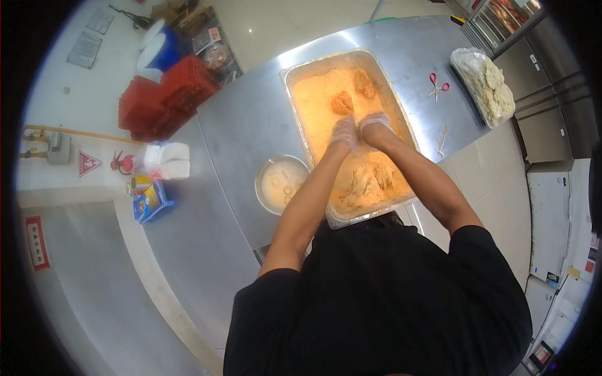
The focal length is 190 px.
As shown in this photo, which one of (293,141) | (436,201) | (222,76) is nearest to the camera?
(436,201)

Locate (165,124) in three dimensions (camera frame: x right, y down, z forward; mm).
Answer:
(-1112, -487, 1073)

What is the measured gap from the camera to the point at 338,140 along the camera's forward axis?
421 millimetres

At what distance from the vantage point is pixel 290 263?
306 millimetres

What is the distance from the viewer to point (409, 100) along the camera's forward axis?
2.063 ft

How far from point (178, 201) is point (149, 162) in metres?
0.289

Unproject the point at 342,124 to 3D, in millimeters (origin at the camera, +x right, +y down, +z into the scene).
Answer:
(75, -162, 460)

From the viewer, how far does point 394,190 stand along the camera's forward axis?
0.610 metres

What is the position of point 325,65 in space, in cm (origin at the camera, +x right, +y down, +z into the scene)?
(4.3, -42.4, 56.2)

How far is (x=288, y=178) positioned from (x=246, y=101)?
1.294ft

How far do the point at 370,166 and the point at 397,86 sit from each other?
1.217 feet

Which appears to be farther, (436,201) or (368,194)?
(368,194)

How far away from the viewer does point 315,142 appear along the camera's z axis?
637mm

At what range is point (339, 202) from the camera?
615mm

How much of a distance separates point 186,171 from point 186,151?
9.1 cm

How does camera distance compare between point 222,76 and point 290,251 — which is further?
point 222,76

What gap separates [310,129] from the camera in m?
0.644

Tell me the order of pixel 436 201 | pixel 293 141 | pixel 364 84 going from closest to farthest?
pixel 436 201, pixel 364 84, pixel 293 141

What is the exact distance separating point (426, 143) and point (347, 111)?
1.060 ft

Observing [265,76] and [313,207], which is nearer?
[313,207]

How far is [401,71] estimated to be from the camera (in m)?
0.625

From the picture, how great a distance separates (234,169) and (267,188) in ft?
0.606

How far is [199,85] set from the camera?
1.037 meters
